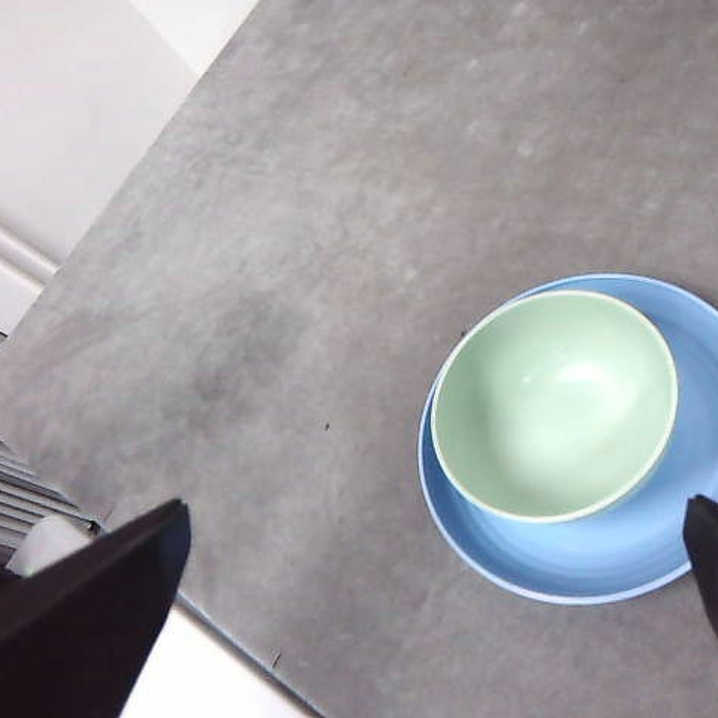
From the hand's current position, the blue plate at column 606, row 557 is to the right.
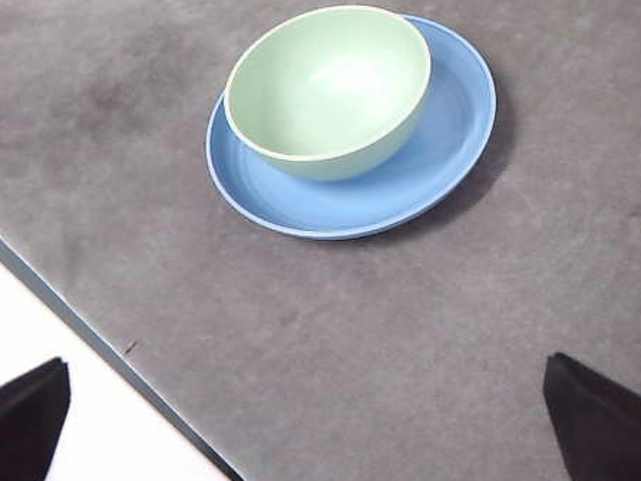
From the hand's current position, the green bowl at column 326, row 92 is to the right.
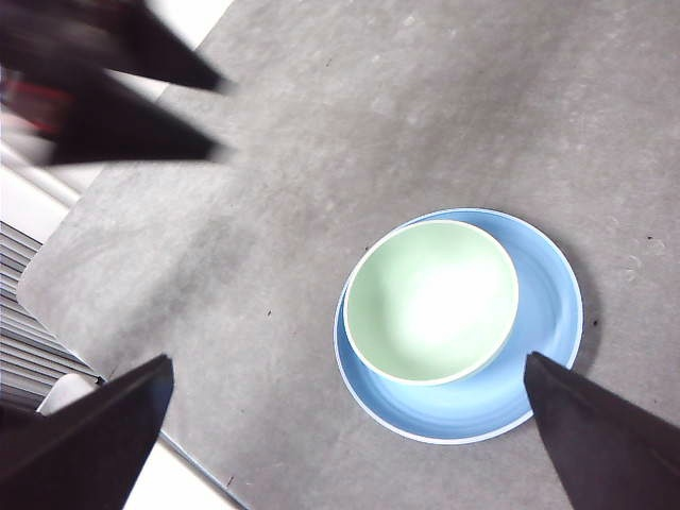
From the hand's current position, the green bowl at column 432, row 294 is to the right.
